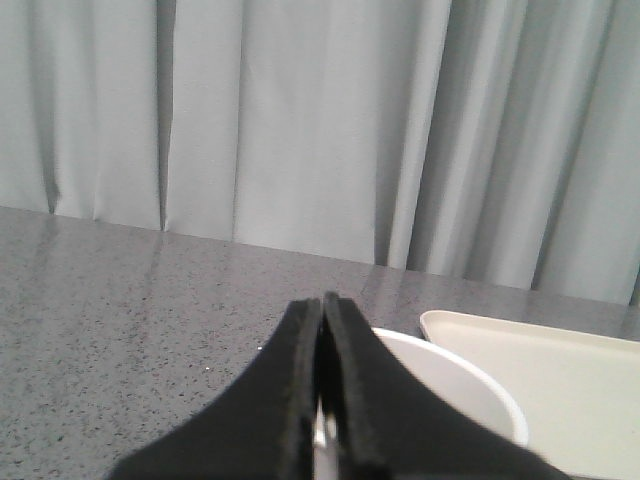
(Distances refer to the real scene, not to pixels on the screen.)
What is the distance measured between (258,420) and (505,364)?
1.308 ft

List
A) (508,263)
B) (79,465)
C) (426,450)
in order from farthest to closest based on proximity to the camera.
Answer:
(508,263)
(79,465)
(426,450)

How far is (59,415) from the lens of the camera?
267 millimetres

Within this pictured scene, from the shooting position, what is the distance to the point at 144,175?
62.0cm

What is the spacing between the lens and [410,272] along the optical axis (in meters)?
0.64

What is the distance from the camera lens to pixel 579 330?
536mm

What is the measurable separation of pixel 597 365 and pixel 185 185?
487 mm

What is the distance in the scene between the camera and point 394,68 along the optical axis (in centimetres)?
62.1

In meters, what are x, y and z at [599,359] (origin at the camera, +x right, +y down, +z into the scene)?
(0.259, 0.132, 0.460)

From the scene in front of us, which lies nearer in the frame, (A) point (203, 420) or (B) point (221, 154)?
(A) point (203, 420)

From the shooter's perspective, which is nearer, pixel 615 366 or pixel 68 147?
pixel 615 366

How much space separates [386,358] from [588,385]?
0.39m

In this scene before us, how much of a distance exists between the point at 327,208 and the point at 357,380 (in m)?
0.56

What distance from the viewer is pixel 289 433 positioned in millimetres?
63

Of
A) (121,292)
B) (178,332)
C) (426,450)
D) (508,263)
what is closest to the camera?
(426,450)

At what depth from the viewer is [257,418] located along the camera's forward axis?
0.220ft

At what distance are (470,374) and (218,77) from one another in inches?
19.19

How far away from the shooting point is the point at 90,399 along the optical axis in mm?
285

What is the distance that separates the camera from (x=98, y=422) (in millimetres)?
267

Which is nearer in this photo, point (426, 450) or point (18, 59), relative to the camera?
point (426, 450)

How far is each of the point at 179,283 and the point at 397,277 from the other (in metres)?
0.27

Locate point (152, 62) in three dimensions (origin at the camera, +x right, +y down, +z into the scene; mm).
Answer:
(-202, -187, 593)

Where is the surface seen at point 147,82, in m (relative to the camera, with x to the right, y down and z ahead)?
(-0.209, -0.163, 0.595)
